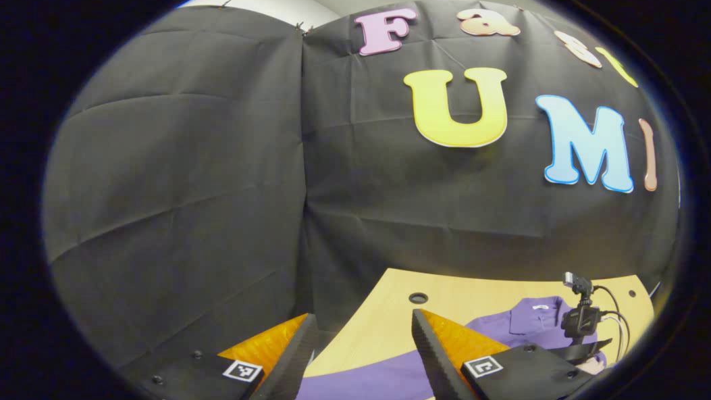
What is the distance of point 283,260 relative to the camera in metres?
0.877

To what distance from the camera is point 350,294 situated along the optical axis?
0.978 m

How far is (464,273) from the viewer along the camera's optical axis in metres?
0.659

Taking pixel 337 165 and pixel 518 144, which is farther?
pixel 337 165

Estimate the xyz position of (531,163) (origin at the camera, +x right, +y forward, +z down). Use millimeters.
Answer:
(560, 515, -149)

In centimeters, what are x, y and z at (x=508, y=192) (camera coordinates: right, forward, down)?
(49.0, 56.8, -3.8)

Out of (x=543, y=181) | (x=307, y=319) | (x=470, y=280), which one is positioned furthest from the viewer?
(x=470, y=280)

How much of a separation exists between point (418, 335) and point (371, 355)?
37.4 centimetres

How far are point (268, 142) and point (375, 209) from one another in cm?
54.5

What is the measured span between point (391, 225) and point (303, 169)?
1.763 feet

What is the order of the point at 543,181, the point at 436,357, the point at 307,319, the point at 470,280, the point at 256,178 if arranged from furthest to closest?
the point at 256,178 → the point at 470,280 → the point at 543,181 → the point at 307,319 → the point at 436,357

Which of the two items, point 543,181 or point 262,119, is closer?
point 543,181

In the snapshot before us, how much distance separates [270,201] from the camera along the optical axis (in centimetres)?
83.6

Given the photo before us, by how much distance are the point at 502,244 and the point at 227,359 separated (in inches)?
30.11

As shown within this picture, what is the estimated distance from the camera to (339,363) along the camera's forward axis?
333 millimetres

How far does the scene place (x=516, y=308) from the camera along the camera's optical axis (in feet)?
1.318

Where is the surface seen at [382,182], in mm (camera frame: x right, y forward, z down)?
(102, 816, -78)

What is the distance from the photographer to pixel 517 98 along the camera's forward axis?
50.7cm

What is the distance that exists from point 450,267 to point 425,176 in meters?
0.384

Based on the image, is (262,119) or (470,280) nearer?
(470,280)

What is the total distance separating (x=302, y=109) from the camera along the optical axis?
3.136ft

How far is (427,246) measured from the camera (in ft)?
2.397

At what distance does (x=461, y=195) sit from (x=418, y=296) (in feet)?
1.289
